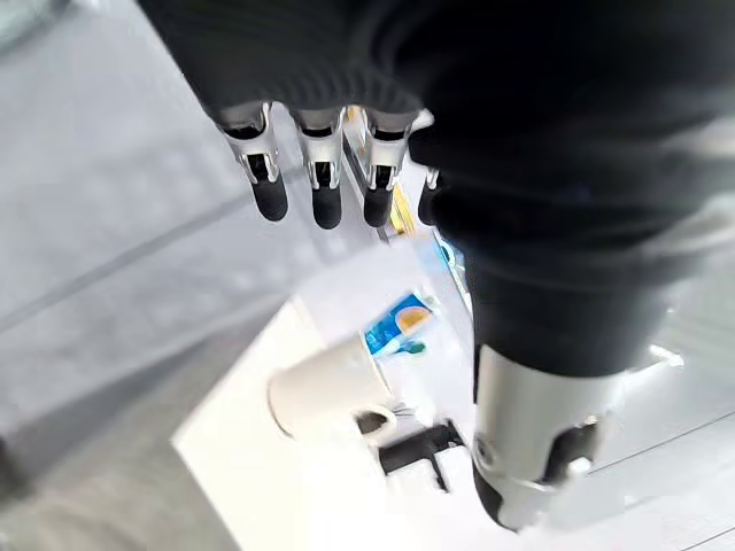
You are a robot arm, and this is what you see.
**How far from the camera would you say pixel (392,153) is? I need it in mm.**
151 millimeters

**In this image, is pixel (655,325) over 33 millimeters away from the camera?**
yes

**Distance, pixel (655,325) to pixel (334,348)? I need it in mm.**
350 millimeters

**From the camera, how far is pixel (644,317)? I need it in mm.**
69 millimeters

